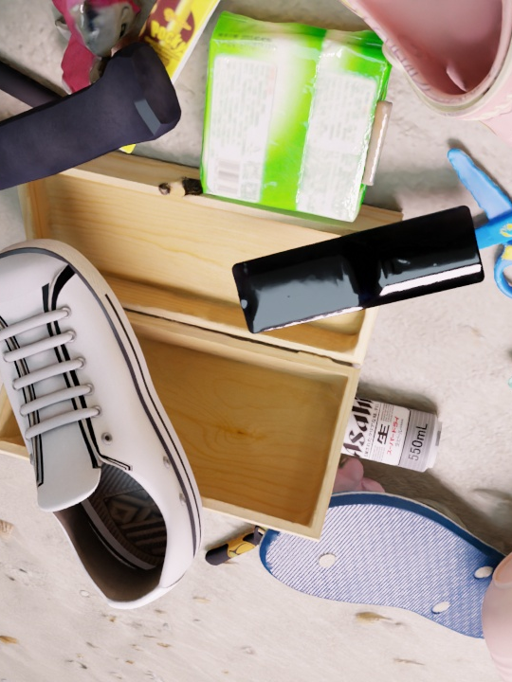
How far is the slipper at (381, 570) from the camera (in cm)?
73.1
